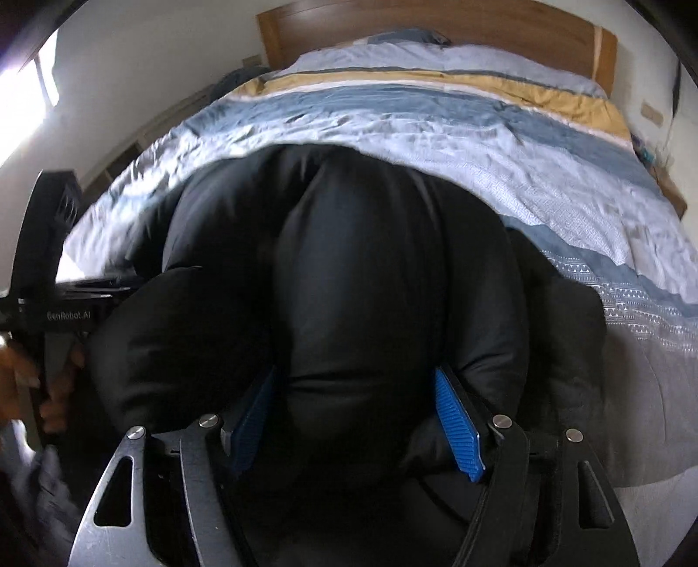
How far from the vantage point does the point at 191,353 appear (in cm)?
9.0

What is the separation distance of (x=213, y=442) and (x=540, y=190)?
1.404ft

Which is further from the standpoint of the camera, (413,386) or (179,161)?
(179,161)

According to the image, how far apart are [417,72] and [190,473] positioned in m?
1.130

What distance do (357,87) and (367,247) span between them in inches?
33.25

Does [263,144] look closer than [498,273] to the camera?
No

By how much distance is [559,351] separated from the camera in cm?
10.9

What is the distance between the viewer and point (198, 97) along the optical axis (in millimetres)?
1171

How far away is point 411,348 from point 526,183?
1.154 feet

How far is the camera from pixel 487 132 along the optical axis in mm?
404

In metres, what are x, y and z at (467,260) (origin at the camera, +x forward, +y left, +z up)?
(0.118, -0.053, 0.018)

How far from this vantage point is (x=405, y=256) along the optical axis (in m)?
0.112

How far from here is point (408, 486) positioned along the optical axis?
3.49 inches

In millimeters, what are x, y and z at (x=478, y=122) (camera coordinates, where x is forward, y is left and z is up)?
(437, -260, 373)

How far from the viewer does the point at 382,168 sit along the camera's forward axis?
13.6 cm

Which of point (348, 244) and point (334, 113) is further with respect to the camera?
point (334, 113)

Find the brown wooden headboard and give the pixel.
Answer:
[393,22]

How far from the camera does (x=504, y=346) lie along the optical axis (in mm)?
101
